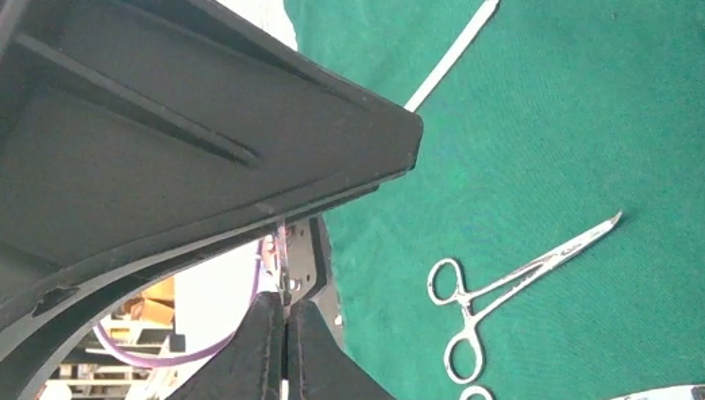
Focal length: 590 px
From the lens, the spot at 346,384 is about 8.6 centimetres away.
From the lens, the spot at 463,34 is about 32.2 centimetres away.
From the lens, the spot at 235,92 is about 11.6 centimetres away.
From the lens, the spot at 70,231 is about 10.3 centimetres away.
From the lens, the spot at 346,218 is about 42.6 centimetres away.
